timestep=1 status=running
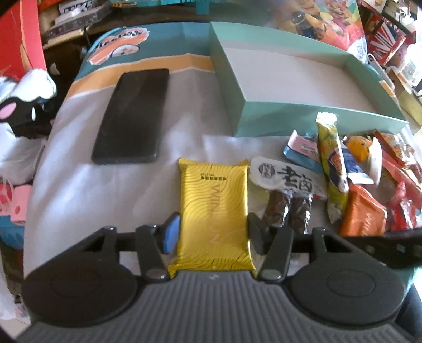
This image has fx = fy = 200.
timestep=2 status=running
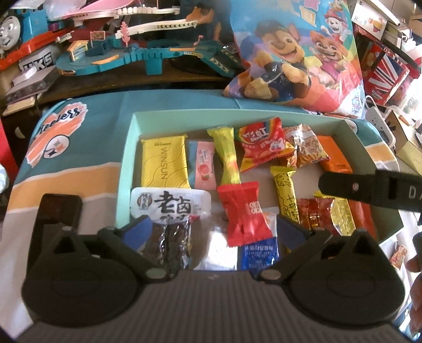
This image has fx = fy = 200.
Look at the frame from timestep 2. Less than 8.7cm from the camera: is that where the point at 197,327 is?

Yep

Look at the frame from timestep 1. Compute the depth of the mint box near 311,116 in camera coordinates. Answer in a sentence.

Relative to the camera, the mint box near 311,116 sits at a depth of 20.6cm.

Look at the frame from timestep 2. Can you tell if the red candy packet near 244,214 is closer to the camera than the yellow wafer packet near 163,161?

Yep

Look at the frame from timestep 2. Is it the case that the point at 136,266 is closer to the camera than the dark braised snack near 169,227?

Yep

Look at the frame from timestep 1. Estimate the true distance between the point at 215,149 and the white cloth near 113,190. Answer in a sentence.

From the point at 215,149 to the white cloth near 113,190 it is 11.6cm.

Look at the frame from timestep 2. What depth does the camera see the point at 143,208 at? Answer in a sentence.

Along the camera's viewing axis, the point at 143,208 is 20.6cm out.

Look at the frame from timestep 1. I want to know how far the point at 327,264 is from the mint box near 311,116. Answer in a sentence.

The Euclidean distance from the point at 327,264 to the mint box near 311,116 measures 19.3cm.

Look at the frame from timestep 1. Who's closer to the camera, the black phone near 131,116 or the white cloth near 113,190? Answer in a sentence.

Of the black phone near 131,116 and the white cloth near 113,190, nearest the camera position is the white cloth.

